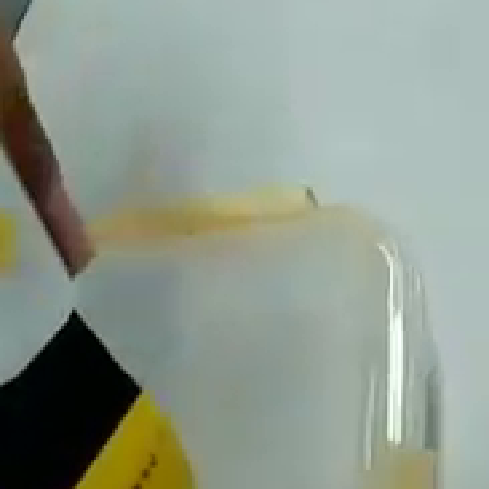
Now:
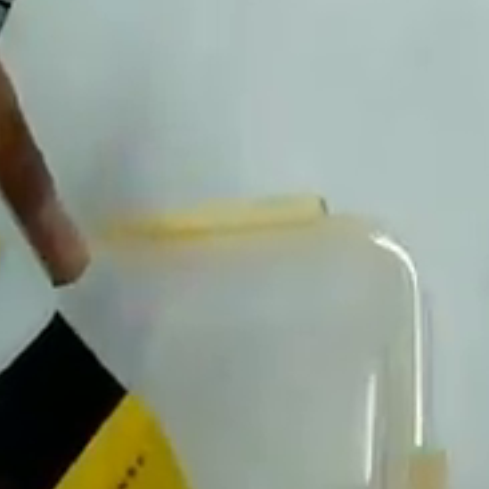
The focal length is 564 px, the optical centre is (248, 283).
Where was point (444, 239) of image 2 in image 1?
[461, 234]
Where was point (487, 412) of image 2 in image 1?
out of view
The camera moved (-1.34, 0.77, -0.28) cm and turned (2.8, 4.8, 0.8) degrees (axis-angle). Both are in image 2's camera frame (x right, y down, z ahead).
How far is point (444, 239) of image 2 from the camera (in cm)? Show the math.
Match in image 1: (461, 234)
Lens distortion: too large to triangulate
Depth by eye ≈ 20.2 cm
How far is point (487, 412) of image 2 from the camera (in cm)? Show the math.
Match in image 1: out of view, so can't triangulate
Depth by eye ≈ 17.5 cm
